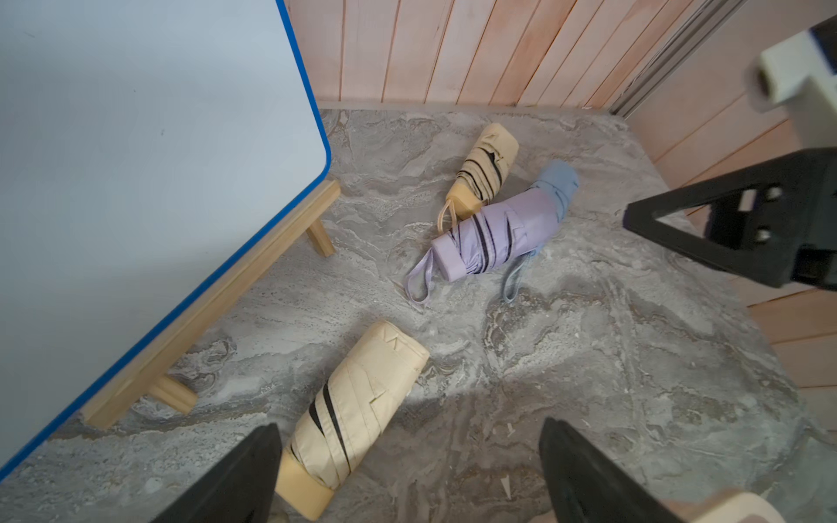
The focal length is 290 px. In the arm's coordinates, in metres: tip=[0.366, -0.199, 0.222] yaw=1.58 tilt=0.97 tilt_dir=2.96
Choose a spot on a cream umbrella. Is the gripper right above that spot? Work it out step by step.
Cream umbrella: pixel (358, 408)
Going straight down, the gripper lands at: (355, 429)
Error right in the image ≈ 0.000 m
Error up in the image ≈ 0.015 m
Image right, in the arm's axes = (cos(yaw), sin(yaw)) = (cos(1.58), sin(1.58)) = (-0.009, 1.000)
Image up, in the arm's axes = (-sin(yaw), cos(yaw)) = (-1.000, -0.009)
Move = error right × image right + error up × image up = 0.000 × (-0.009, 1.000) + 0.015 × (-1.000, -0.009) = (-0.015, 0.000) m
New position = tip + move = (0.366, -0.199) + (-0.015, 0.000) = (0.351, -0.199) m
Length of the move = √((-0.015)² + 0.000²) = 0.015 m
Lined up (within 0.02 m)? 0.015 < 0.02, so yes
